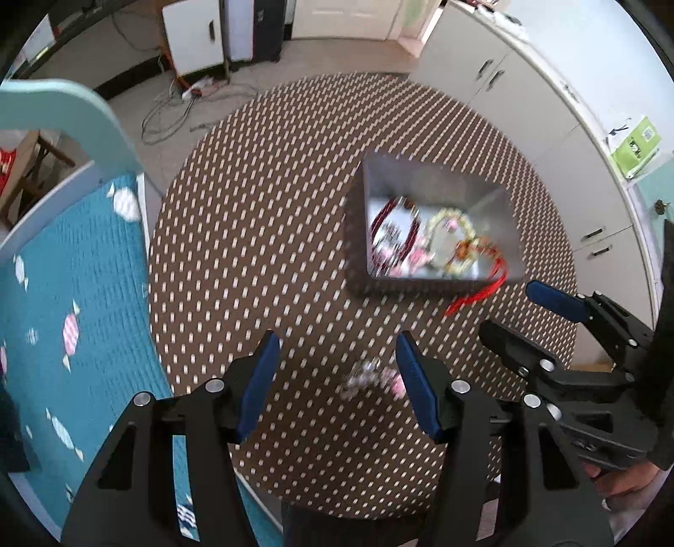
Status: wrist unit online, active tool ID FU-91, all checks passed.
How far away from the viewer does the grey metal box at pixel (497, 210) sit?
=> 20.0 cm.
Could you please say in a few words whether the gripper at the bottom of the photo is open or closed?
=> It is open.
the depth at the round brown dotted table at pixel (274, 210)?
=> 21.5 cm.
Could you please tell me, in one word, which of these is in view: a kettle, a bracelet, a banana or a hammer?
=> Bracelet
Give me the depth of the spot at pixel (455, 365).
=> 21.1 cm.
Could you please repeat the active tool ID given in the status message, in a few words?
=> Tool ID FU-91
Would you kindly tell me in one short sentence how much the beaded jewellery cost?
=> I'm afraid I can't tell its price from a photo.
